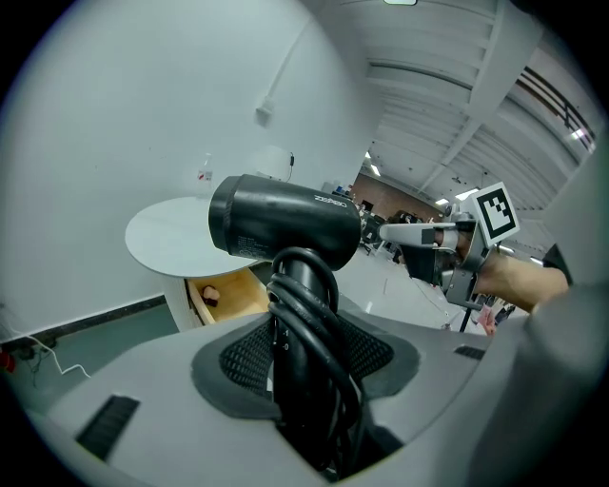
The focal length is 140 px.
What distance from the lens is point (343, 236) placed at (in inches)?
4.74

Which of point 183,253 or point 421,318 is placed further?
point 421,318

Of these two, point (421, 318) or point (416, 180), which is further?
point (416, 180)

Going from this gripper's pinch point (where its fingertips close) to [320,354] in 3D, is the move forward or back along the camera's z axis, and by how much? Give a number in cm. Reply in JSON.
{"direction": "back", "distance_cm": 2.7}

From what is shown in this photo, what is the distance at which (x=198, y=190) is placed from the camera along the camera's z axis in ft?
1.921

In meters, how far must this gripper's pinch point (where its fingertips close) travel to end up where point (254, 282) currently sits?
0.454

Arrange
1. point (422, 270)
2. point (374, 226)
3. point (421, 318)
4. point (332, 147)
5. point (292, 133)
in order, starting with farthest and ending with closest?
point (374, 226)
point (421, 318)
point (332, 147)
point (292, 133)
point (422, 270)

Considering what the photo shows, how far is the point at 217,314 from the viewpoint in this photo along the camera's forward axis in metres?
0.435

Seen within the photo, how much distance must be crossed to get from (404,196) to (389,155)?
6.493 ft

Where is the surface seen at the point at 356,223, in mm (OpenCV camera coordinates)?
(46, -19, 122)

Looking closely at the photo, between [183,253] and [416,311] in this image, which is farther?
[416,311]

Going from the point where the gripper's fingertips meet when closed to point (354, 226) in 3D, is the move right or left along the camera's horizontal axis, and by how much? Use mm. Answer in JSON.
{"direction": "right", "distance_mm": 36}

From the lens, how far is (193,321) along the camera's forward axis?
1.539ft

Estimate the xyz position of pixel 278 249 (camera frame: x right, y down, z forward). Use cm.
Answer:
(-2.2, 0.4, 11.7)

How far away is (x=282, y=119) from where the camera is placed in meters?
0.747

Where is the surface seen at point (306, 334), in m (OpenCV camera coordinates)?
(0.002, 0.060, 0.088)

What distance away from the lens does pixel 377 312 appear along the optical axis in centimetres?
189.9

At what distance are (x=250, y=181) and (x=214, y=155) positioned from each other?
759 millimetres

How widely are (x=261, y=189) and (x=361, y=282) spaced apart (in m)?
2.683

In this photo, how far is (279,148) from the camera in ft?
2.322

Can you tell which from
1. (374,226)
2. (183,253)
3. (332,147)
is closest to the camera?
(183,253)

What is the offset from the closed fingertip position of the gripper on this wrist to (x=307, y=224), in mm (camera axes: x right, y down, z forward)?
(-5, -70, 5)

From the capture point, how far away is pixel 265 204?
0.109m

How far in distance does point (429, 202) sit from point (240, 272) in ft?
21.075

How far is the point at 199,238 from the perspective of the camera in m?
0.386

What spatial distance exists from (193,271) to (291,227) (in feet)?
1.008

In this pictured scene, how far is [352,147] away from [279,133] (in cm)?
121.6
